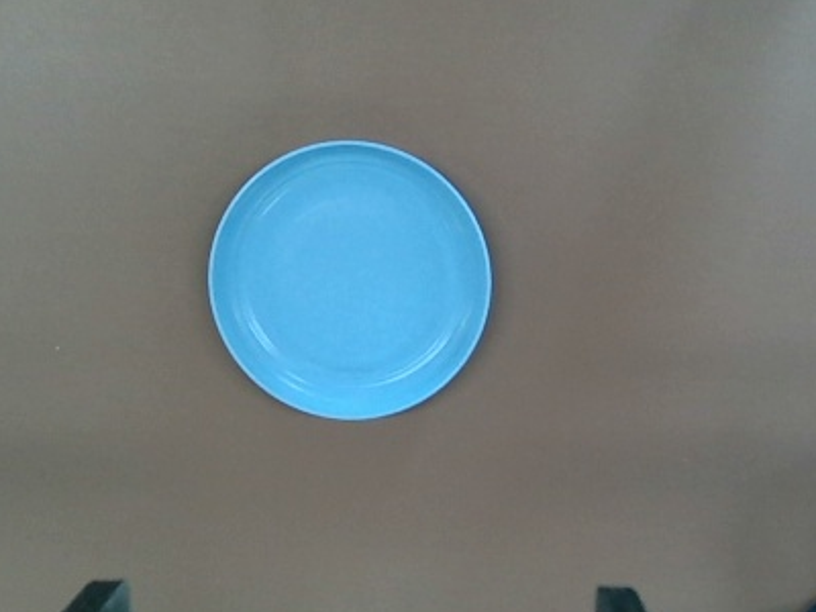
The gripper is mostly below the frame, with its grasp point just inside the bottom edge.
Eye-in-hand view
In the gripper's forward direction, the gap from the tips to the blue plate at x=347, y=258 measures 413 millimeters.
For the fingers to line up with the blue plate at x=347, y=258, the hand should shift 39 millimeters left.
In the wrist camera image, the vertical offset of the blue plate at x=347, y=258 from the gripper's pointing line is 55 millimeters up.
